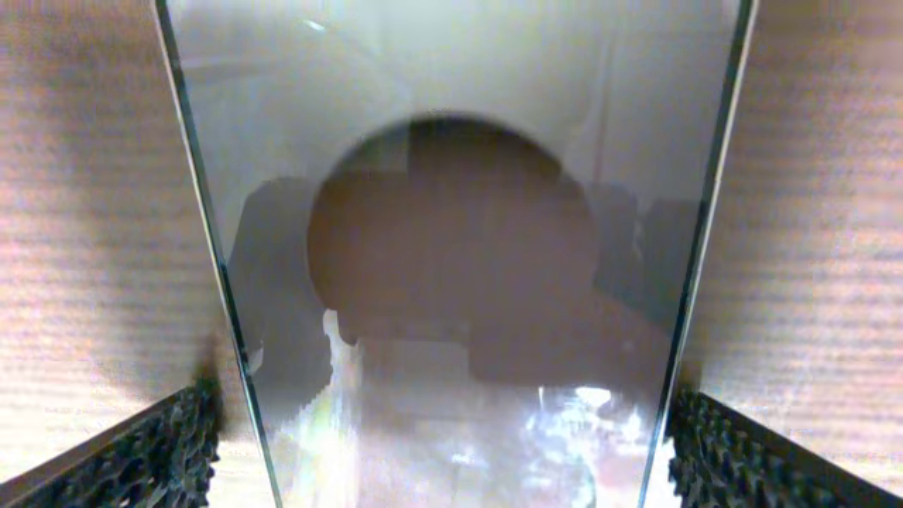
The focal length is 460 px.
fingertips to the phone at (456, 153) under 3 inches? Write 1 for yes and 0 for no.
1
